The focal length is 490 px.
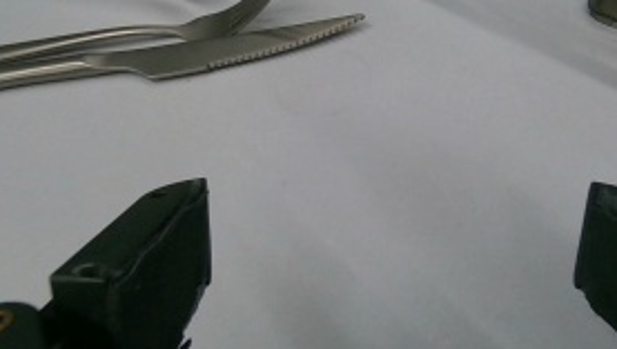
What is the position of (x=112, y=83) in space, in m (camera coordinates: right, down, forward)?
(-0.087, -0.041, 0.221)

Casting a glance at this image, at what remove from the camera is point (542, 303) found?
0.125 metres

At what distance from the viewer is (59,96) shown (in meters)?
0.222

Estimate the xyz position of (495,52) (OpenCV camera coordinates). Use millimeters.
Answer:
(75, -49, 187)

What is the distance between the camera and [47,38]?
0.243 metres

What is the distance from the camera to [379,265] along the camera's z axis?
0.142 metres

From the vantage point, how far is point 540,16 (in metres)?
0.195

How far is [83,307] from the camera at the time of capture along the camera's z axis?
0.206ft

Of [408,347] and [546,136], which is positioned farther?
[546,136]

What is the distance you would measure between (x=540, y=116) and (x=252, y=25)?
0.135 m

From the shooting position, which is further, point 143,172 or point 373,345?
point 143,172

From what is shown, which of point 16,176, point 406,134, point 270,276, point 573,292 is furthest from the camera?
point 16,176

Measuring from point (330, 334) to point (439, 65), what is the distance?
11.3 cm

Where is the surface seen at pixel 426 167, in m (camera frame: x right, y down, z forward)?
(0.040, -0.002, 0.160)

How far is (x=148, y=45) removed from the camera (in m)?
0.234

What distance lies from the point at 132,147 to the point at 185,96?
0.031 m

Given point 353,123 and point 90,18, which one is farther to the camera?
point 90,18

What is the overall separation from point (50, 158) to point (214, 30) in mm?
89

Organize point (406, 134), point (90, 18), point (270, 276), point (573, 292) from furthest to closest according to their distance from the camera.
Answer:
1. point (90, 18)
2. point (406, 134)
3. point (270, 276)
4. point (573, 292)

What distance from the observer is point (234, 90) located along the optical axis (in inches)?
8.00

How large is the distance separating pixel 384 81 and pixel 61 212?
0.423 feet

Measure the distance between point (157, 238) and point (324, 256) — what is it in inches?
3.19

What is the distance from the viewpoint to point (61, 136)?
0.205 meters
